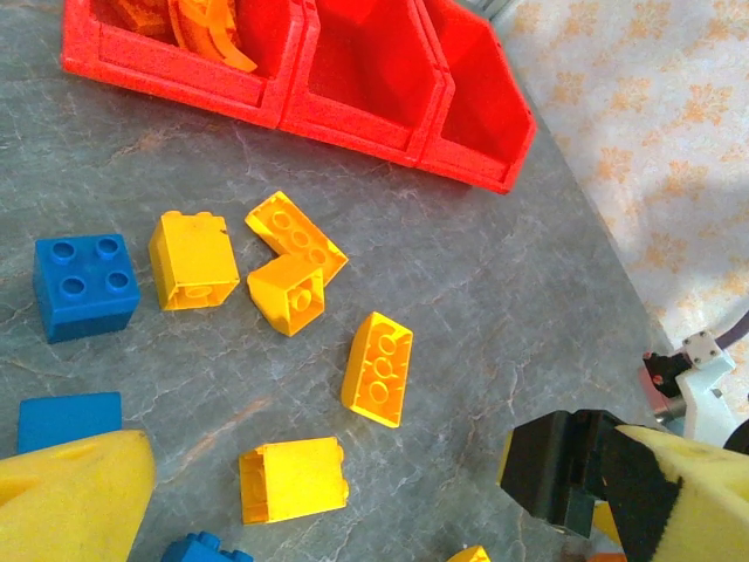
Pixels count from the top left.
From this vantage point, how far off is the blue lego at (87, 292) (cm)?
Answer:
I'd say 18.1 centimetres.
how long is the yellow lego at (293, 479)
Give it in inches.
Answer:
1.9 inches.
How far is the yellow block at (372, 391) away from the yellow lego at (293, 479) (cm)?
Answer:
My estimate is 7.7 centimetres.
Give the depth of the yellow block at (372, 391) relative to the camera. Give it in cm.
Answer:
That's 26.8 centimetres.
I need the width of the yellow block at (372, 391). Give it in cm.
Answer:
Something like 3.6 centimetres.
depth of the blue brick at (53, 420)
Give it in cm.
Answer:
16.4 centimetres or so.
